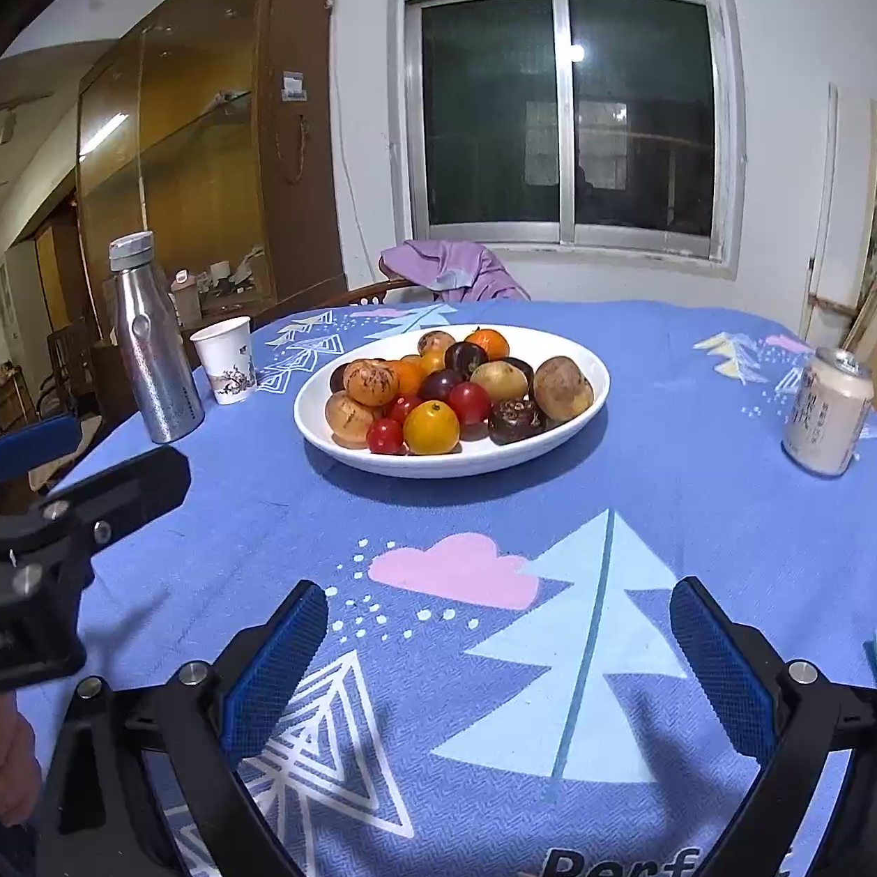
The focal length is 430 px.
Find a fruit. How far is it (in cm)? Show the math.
Location: (456, 390)
Edges: (458, 383), (483, 422)
Apparent size = sqrt((483 - 458)^2 + (422 - 383)^2) = 46 px
True size ≈ 3.2 cm
Distance = focal length * true size / apparent size = 430 * 3.2 / 46 = 29.9 cm
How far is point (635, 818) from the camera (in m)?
0.11
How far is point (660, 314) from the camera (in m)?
0.57
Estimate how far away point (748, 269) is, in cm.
115.9
